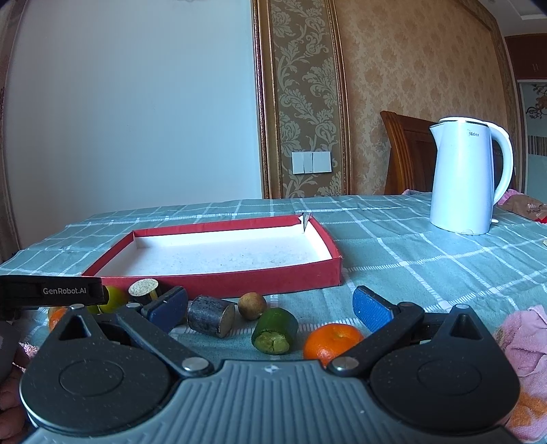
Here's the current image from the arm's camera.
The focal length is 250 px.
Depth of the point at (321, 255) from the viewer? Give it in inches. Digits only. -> 14.1
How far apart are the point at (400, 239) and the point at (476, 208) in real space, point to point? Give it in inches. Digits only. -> 7.5
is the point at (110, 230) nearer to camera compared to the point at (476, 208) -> No
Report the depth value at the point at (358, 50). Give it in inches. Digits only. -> 39.6
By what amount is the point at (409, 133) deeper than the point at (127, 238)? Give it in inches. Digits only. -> 27.7
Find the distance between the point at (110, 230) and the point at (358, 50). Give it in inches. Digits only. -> 52.0
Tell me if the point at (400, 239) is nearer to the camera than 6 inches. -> No
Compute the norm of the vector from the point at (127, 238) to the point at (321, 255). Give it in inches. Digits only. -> 12.8
